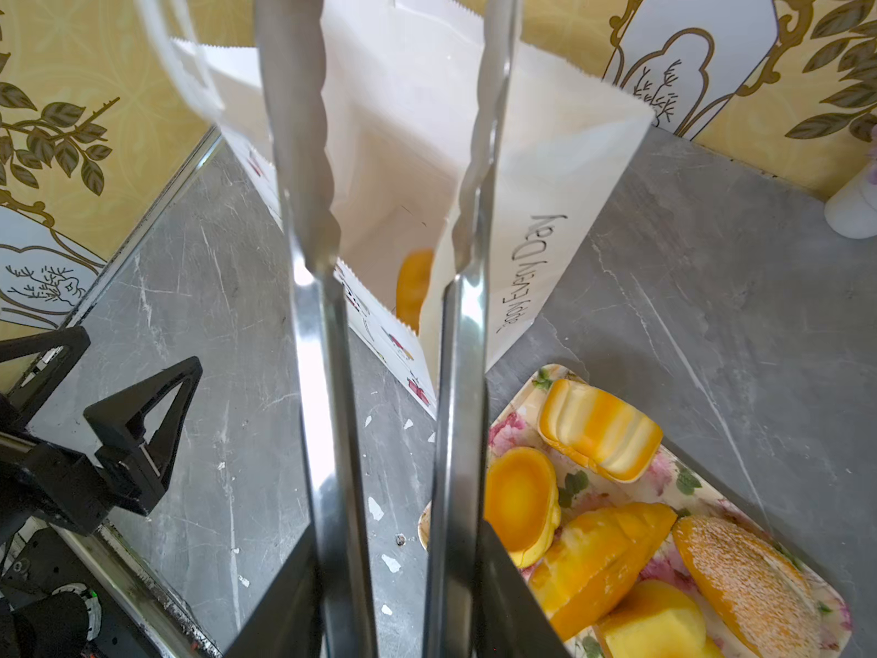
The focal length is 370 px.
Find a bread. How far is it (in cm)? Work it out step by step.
Position in the image: (758, 592)
Edge pixels: (717, 613), (785, 558)
Span in the image = sqrt((785 - 717)**2 + (613 - 558)**2) = 87 px
True span ~ 6.5 cm
Distance = focal length * true span / span in the image = 370 * 6.5 / 87 = 27.6 cm
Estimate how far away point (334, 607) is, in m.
0.073
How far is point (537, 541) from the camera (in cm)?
28.9
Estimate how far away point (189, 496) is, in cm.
41.5
